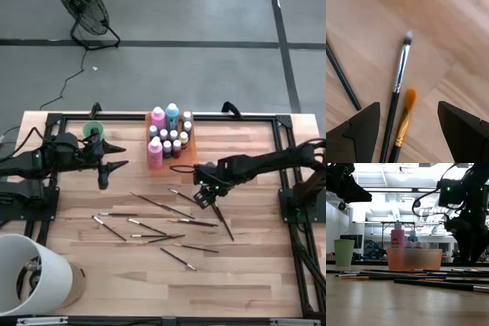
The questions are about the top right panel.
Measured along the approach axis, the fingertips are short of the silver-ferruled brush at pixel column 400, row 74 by three centimetres.
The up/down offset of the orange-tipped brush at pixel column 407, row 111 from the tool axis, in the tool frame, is two centimetres down.
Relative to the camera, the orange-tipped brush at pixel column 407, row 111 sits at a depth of fourteen centimetres.
